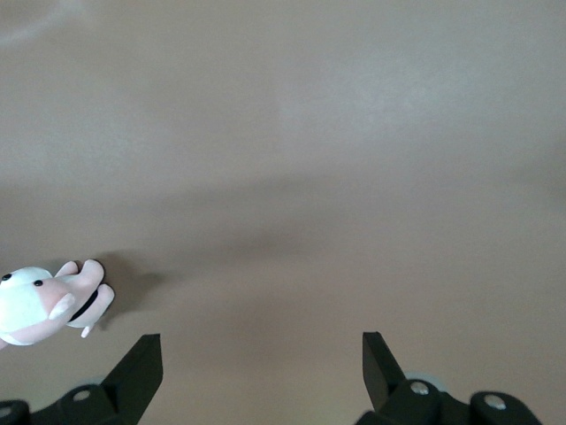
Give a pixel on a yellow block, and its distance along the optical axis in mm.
There isn't a yellow block in this view.
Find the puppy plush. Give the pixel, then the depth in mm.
(x=49, y=305), 515 mm
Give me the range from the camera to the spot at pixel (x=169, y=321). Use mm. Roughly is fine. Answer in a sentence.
The camera is 650 mm from the spot at pixel (x=169, y=321).
